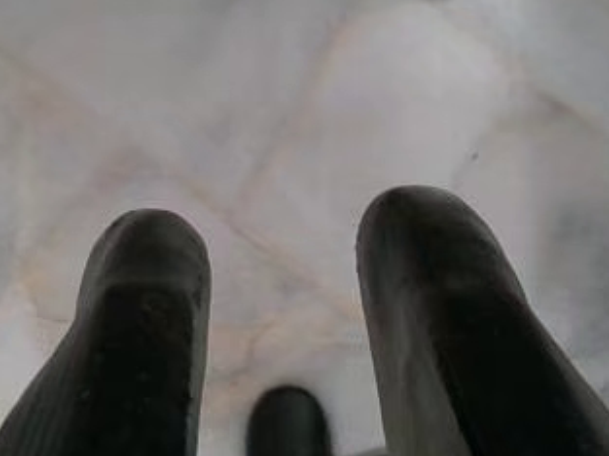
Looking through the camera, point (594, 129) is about 0.696 metres away.
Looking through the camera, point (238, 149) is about 0.668 metres away.
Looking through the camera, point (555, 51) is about 0.702 metres away.
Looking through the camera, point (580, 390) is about 0.075 metres away.
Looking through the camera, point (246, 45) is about 0.678 metres away.
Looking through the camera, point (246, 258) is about 0.658 metres away.
